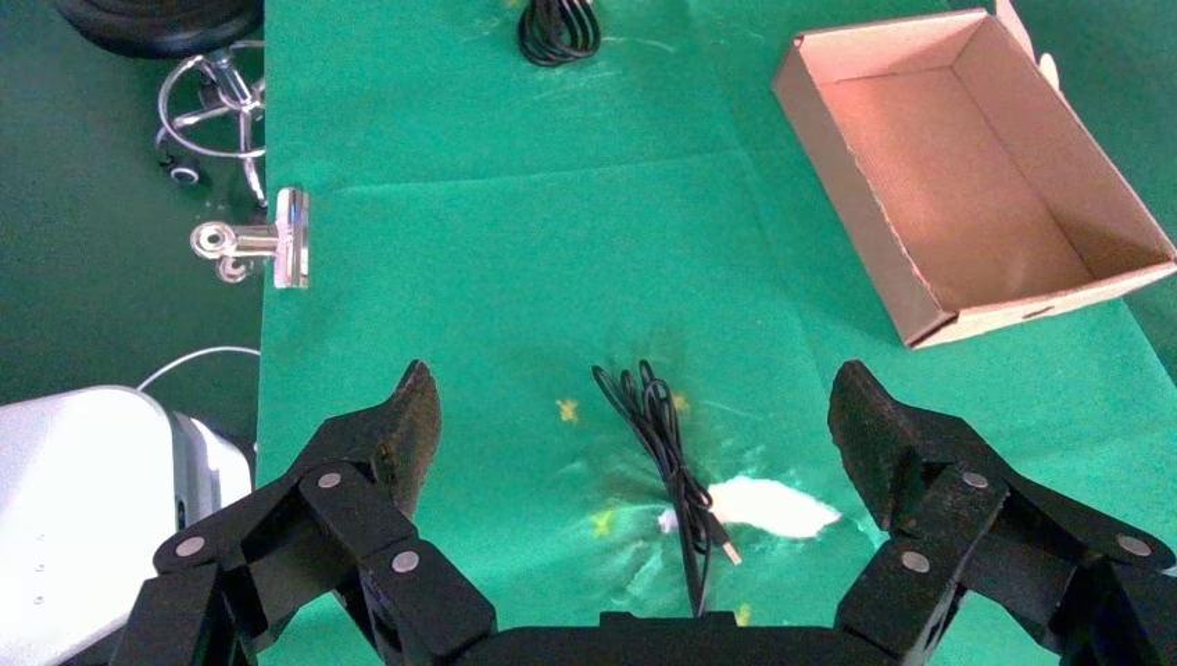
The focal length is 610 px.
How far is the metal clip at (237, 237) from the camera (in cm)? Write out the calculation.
Actual size ≈ 7.2 cm
Edges: (190, 237), (307, 237)
Size in the image = 307 - 190 = 117 px
Depth = focal length * actual size / size in the image = 610 * 7.2 / 117 = 37.5 cm
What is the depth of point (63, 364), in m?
1.092
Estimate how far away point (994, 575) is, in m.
0.098
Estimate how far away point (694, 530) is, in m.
0.337
